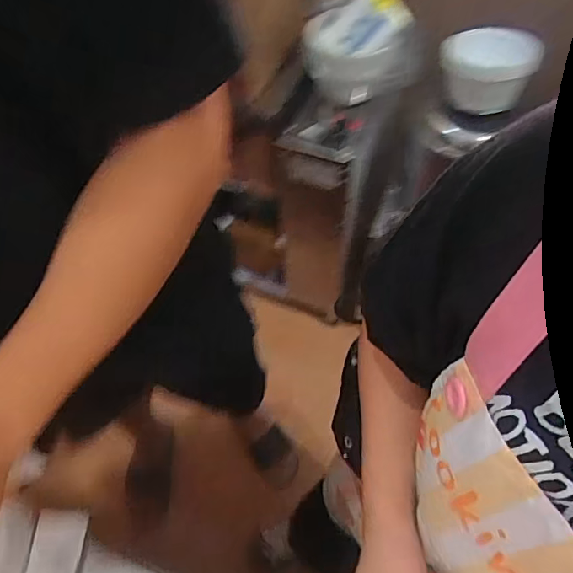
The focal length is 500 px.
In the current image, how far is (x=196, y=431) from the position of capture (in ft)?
4.397

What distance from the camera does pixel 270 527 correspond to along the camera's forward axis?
125.5 centimetres

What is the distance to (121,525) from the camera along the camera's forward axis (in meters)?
1.168

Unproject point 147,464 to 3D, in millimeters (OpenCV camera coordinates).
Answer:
(-349, 449, 1262)

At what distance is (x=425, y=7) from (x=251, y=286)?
1015 mm

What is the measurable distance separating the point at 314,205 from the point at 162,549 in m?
0.952

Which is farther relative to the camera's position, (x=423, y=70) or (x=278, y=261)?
(x=278, y=261)

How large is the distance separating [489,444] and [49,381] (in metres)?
0.288

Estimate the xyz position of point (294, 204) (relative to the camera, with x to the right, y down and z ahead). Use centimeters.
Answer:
(2.2, -22.9, 139.7)

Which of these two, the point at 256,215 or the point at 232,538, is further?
the point at 256,215

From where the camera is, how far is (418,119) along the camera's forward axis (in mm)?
1180

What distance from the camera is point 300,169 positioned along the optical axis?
43.29 inches

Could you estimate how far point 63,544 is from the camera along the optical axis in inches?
21.48

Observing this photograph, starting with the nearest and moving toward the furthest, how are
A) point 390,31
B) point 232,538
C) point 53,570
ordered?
point 53,570 → point 390,31 → point 232,538

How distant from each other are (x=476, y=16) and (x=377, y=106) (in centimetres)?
82.4

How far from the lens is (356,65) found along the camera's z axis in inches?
42.53

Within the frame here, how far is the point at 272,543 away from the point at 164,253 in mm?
1088

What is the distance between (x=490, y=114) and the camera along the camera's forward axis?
101.5 cm

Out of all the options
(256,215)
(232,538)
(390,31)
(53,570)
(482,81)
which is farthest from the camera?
(256,215)

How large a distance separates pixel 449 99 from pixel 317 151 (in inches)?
11.07

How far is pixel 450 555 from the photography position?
0.348 meters

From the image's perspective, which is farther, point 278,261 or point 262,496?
point 278,261

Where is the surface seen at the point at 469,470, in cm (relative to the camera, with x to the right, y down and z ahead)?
(11.0, 11.1, 30.2)
